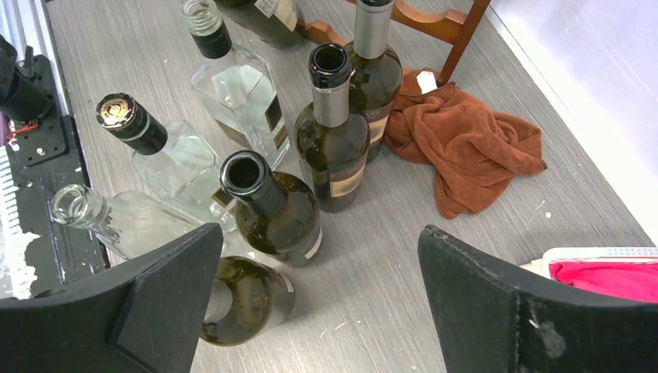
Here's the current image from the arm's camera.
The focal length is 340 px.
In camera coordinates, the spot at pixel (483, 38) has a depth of 0.572 metres.
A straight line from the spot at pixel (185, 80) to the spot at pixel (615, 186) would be 0.677 metres long.
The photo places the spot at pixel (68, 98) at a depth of 0.558 metres.
